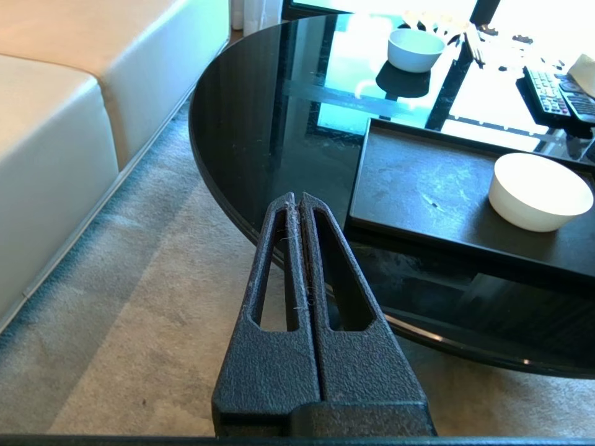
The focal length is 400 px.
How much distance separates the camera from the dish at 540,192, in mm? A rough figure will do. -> 549
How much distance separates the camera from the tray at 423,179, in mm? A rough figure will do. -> 603
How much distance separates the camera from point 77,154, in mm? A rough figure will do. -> 763
